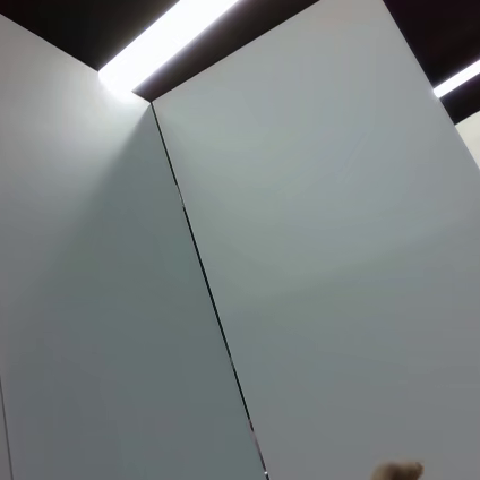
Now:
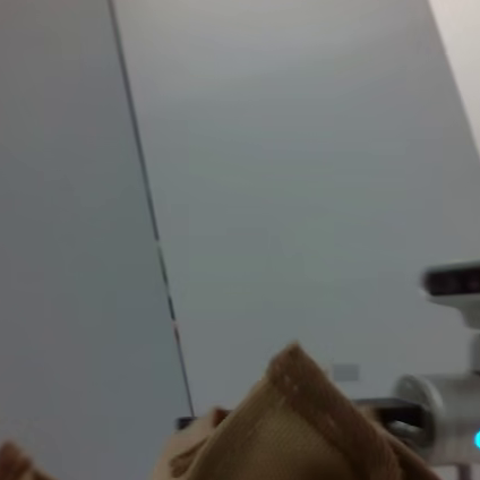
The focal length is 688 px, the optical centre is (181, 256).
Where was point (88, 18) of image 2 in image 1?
[174, 232]
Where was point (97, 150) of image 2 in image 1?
[192, 355]
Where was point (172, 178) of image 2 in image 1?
[266, 375]
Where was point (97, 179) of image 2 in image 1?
[195, 384]
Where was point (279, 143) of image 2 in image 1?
[370, 336]
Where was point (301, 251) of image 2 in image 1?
[411, 448]
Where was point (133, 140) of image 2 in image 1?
[222, 340]
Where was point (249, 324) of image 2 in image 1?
out of view
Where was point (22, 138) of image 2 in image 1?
[126, 355]
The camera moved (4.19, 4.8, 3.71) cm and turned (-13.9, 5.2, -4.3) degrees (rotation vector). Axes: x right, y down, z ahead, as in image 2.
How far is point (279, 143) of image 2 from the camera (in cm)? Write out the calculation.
Match in image 1: (370, 336)
Lens distortion: small
Without the rotation = (370, 336) rotated by (13.9, -5.2, 4.3) degrees = (304, 180)
Shift in y = 180 − 143 = 37 px
Pixels from centre = 180 − 256 = -76 px
Depth = (focal length × move down − pixels from centre × move ahead) ÷ shift = (688 × 4.8 − (-76) × 3.71) ÷ 37 = (3302.4 − (-281.96)) ÷ 37 = 3584.36 ÷ 37 = 96.9 cm
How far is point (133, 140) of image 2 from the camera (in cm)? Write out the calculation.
Match in image 1: (222, 340)
Lens distortion: small
Without the rotation = (222, 340) rotated by (13.9, -5.2, 4.3) degrees = (159, 173)
Shift in y = 173 − 140 = 33 px
Pixels from centre = 173 − 256 = -83 px
Depth = (focal length × move down − pixels from centre × move ahead) ÷ shift = (688 × 4.8 − (-83) × 3.71) ÷ 33 = (3302.4 − (-307.93)) ÷ 33 = 3610.33 ÷ 33 = 109.4 cm
